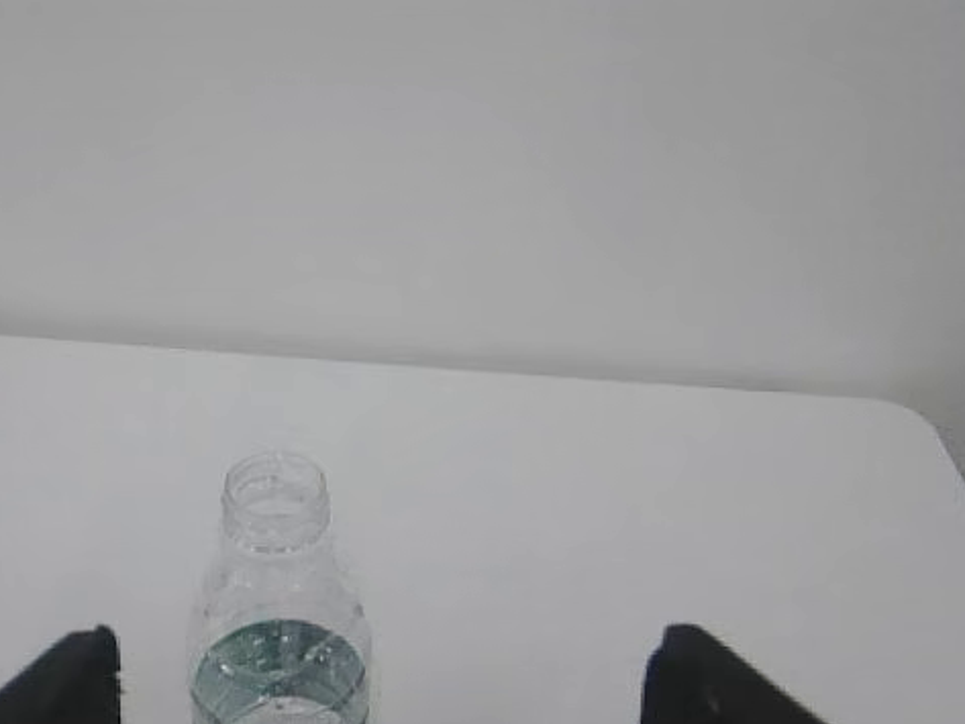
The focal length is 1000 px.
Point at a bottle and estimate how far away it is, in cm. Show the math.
Location: (280, 692)
Opposite edges: (190, 660), (370, 660)
Size in the image = 370 − 190 = 180 px
True size ≈ 5.5 cm
Distance = focal length × true size ÷ size in the image = 1000 × 5.5 ÷ 180 = 30.6 cm
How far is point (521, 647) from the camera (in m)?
0.449
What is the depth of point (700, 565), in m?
0.493
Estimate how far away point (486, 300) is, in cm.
59.7
